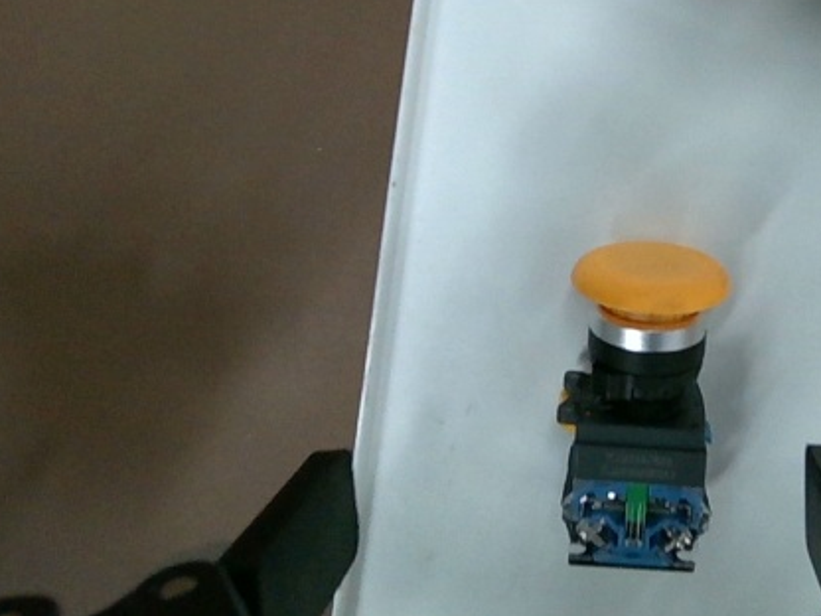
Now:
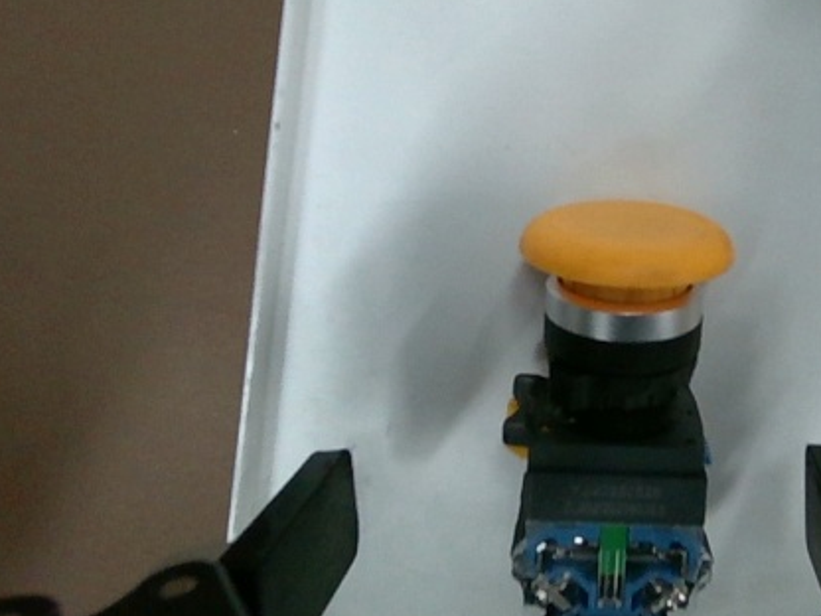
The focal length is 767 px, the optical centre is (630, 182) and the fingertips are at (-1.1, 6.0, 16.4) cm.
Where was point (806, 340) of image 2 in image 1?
[790, 349]
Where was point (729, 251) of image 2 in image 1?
[725, 287]
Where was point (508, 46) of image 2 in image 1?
[565, 125]
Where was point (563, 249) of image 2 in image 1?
[602, 283]
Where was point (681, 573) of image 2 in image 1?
[687, 522]
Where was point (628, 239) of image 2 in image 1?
[652, 273]
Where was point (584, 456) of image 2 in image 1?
[616, 434]
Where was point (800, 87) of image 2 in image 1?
[788, 156]
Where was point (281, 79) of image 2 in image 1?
[397, 150]
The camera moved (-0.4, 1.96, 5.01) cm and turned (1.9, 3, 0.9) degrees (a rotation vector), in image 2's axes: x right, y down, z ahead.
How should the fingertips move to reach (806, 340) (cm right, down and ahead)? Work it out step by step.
In image 1: (790, 349)
Lens distortion: small
Without the rotation = (790, 349) rotated by (-1.9, -3, -0.9) degrees = (752, 372)
Disparity in x = 752 - 806 = -54 px
Pixels from centre = 752 - 630 = 122 px
Depth = (focal length × move right - pixels from centre × move ahead) / disparity = (767 × (-0.4) - 122 × 5.01) / (-54) = (-306.8 - 611.22) / (-54) = -918.02 / (-54) = 17.0 cm
Right of the camera = (x - centre x) × depth / focal length = (806 - 630) × 17.0 / 767 = 3.9 cm
Down from the camera = (y - centre y) × depth / focal length = (340 - 182) × 17.0 / 767 = 3.5 cm
Offset = (right, down, depth) - fingertips = (3.9, 3.5, 17.0) - (-1.1, 6.0, 16.4) = (5.0, -2.5, 0.6) cm
Would closing now pinch that exact spot? no
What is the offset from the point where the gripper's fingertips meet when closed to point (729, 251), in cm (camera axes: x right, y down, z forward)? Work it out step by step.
In image 1: (725, 287)
Lens distortion: small
Without the rotation = (725, 287) rotated by (-1.9, -3, -0.9) degrees = (687, 311)
Disparity in y = 311 - 251 = 60 px
Pixels from centre = 311 - 182 = 129 px
Depth = (focal length × move down - pixels from centre × move ahead) / disparity = (767 × 1.96 - 129 × 5.01) / 60 = (1503.32 - 646.29) / 60 = 857.03 / 60 = 14.3 cm
Right of the camera = (x - centre x) × depth / focal length = (729 - 630) × 14.3 / 767 = 1.8 cm
Down from the camera = (y - centre y) × depth / focal length = (251 - 182) × 14.3 / 767 = 1.3 cm
Offset = (right, down, depth) - fingertips = (1.8, 1.3, 14.3) - (-1.1, 6.0, 16.4) = (2.9, -4.7, -2.1) cm
Would closing now pinch that exact spot? no
